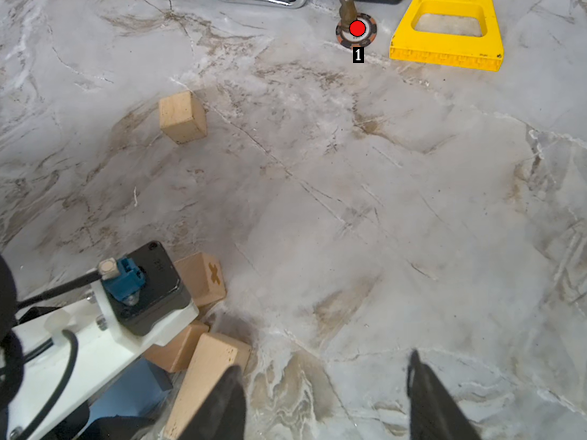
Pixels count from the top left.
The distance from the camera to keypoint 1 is 346 mm.
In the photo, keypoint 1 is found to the right of the gripper.
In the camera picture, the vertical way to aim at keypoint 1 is up.
